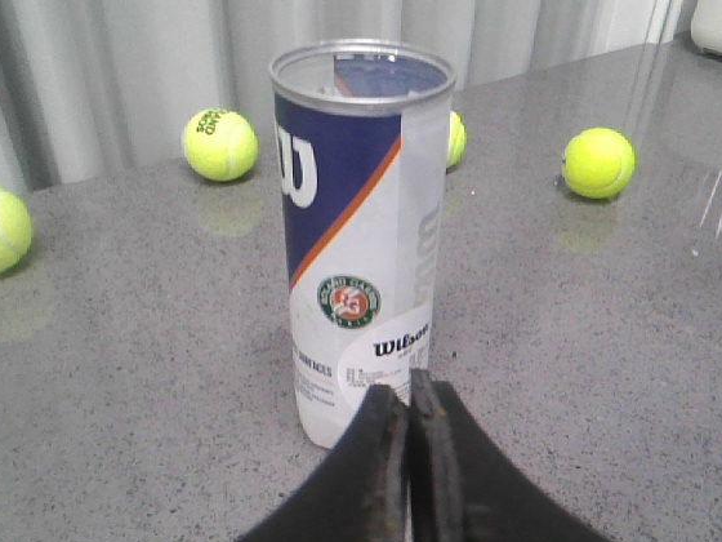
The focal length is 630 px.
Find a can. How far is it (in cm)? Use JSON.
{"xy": [362, 106], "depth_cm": 22.4}
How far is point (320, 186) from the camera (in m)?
0.25
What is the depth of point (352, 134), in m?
0.23
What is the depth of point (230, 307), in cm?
45.4
